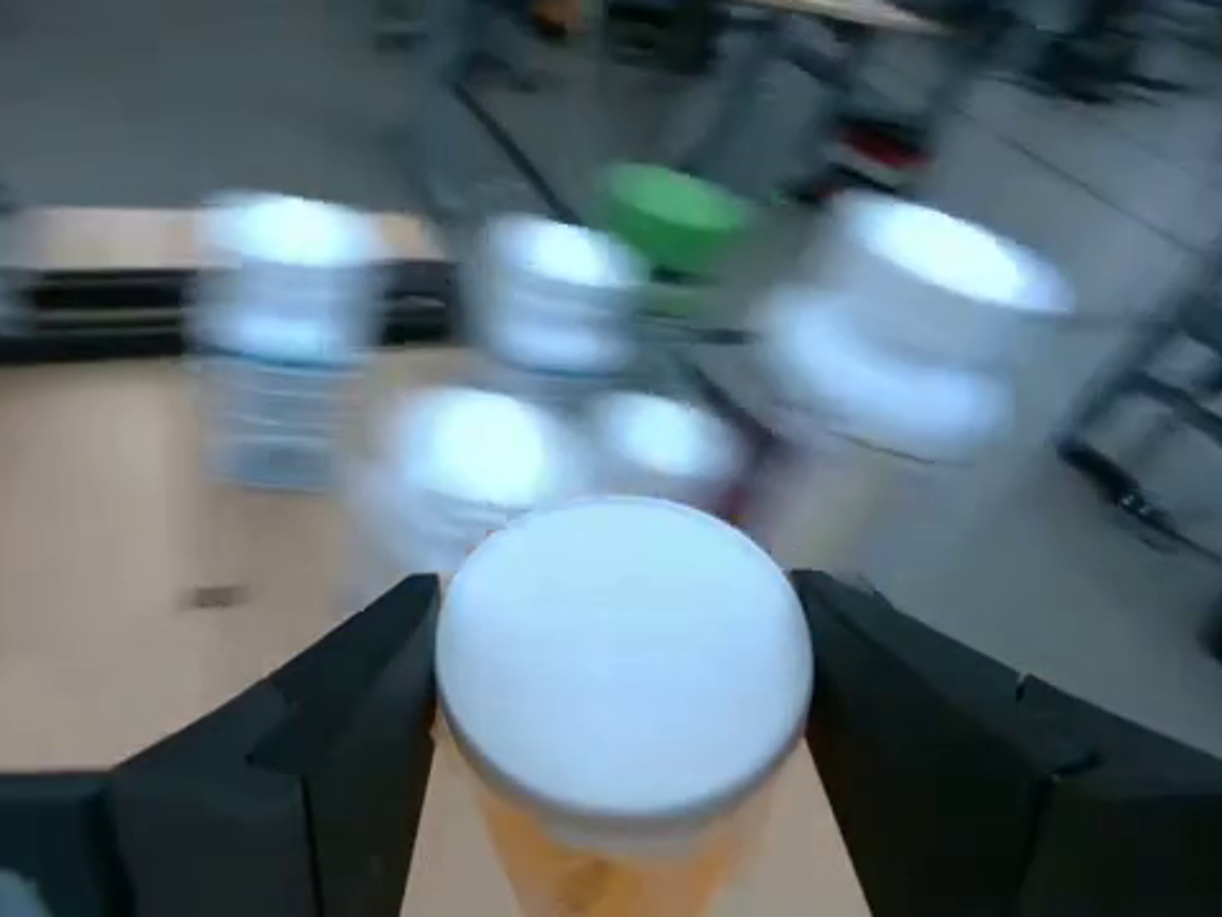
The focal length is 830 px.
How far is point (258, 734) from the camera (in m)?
0.063
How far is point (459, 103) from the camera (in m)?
3.070
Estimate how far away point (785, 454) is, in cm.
22.9
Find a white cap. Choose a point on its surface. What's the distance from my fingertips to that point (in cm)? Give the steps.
Where the fingertips would meet: at (611, 604), depth ~ 10.9 cm
White cap: at (619, 625), depth ~ 9.6 cm
Forward = object depth - fingertip depth = 9.6 - 10.9 = -1.3 cm
Right of the fingertips ~ 0.0 cm
Down from the fingertips ~ 0.0 cm
Straight-line distance = sqrt(forward**2 + right**2 + down**2) = sqrt((-1.3)**2 + 0.0**2 + 0.0**2) = 1.3 cm
